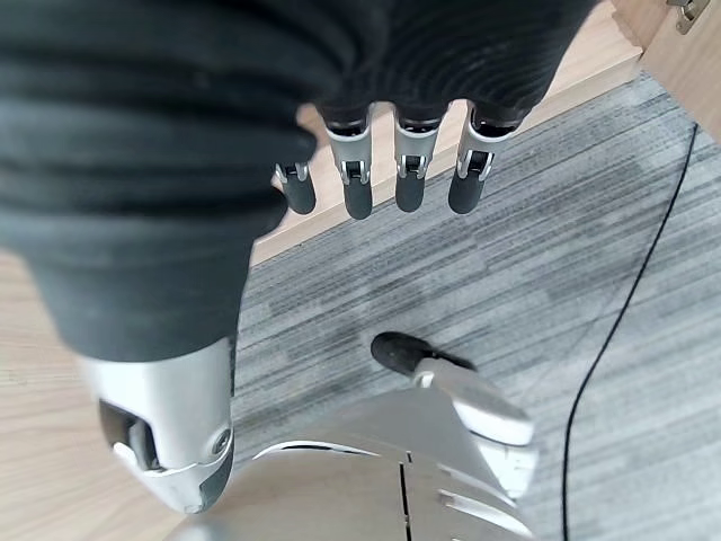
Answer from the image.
Which of point x=335, y=340 and point x=197, y=417 is at the greater distance from the camera?
=> point x=335, y=340
What is the true 3D distance from point x=335, y=340 to point x=197, y=417?
=> ~590mm
What's the camera depth reading for point x=599, y=176?
=> ~591mm
What's the z-distance of point x=546, y=311 from the camera?
=> ~585mm
i need the depth for point x=623, y=519
=> ~517mm
Find the depth of point x=28, y=366.
=> ~354mm
Can you estimate how far point x=28, y=366 is from point x=599, y=176?
=> ~822mm
Tell me how far into the scene point x=32, y=477 sits, measured from the camera.
=> ~341mm
